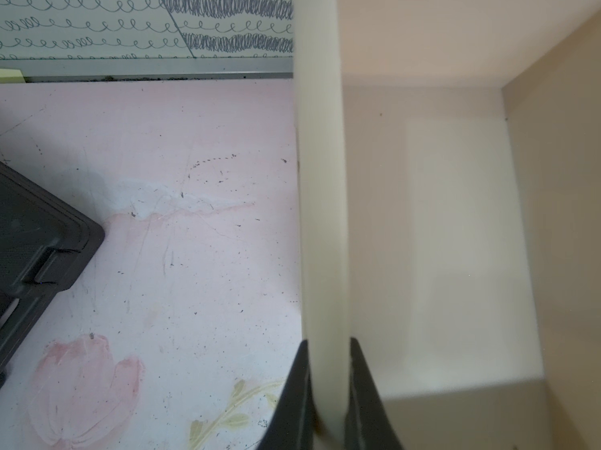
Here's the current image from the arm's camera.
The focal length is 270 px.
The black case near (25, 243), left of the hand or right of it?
left

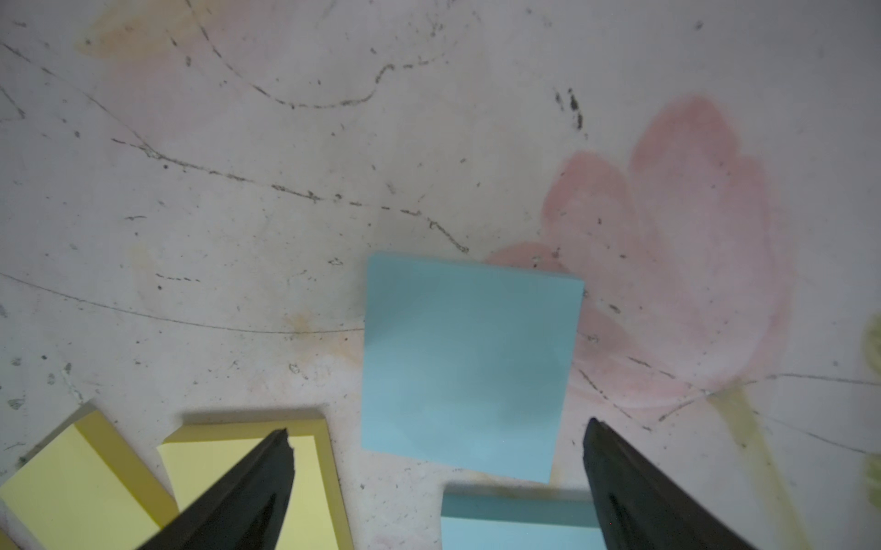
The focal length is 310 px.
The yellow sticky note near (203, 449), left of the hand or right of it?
left

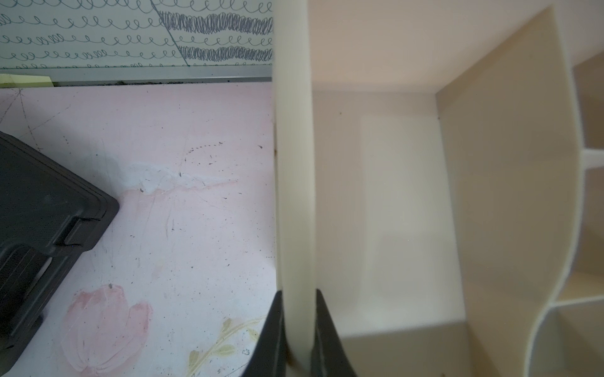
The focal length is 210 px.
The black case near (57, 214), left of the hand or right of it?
left

